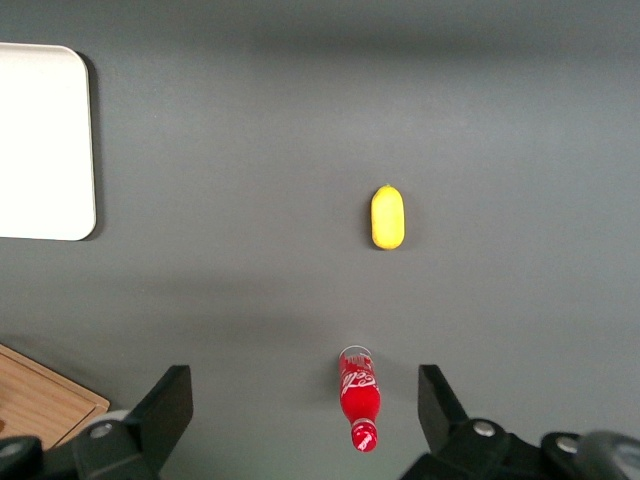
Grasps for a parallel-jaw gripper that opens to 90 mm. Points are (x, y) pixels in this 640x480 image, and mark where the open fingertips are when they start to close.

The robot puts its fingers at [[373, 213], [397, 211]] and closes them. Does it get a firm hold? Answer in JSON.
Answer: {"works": false, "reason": "too_narrow"}

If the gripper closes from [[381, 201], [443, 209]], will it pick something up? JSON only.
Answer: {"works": false, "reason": "finger_hits_object"}

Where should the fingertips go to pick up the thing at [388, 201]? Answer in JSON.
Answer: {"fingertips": [[363, 217], [407, 216]]}

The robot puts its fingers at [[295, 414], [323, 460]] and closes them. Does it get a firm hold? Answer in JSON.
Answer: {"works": false, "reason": "misses"}

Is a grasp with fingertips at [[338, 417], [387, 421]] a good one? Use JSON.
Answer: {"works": true}

